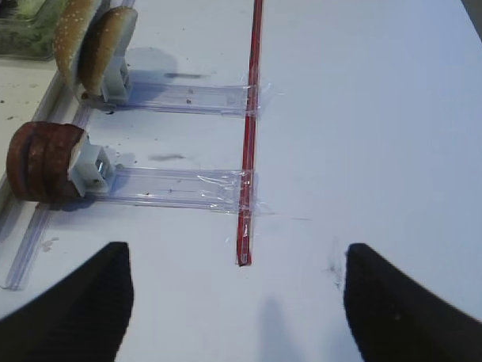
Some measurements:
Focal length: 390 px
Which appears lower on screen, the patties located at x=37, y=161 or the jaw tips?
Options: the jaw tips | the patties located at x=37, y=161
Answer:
the jaw tips
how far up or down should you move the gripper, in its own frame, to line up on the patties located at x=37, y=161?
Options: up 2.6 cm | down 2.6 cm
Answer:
down 2.6 cm
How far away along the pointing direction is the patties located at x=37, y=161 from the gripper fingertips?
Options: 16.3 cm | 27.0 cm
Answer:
16.3 cm
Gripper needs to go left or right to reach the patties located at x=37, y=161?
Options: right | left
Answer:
left
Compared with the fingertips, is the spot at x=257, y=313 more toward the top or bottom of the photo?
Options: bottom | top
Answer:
bottom
